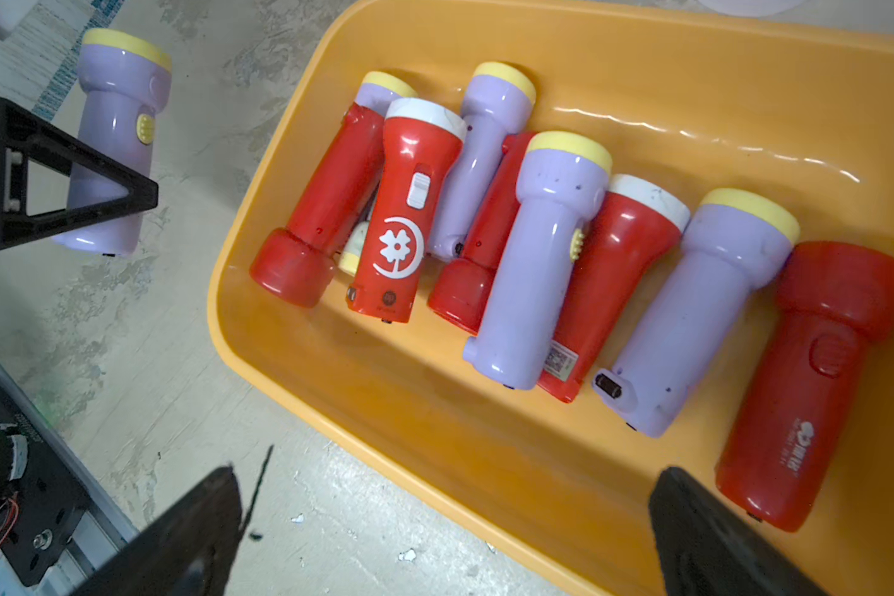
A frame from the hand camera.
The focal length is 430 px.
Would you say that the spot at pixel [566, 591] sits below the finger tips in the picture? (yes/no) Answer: Yes.
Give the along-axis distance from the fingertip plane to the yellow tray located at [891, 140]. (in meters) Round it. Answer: 0.15
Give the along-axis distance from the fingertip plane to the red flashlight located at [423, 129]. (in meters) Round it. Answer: 0.18
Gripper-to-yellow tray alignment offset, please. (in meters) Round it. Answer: right 0.21 and up 0.04
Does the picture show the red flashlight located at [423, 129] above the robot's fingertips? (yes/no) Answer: Yes.
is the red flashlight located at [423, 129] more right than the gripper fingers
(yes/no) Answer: No.
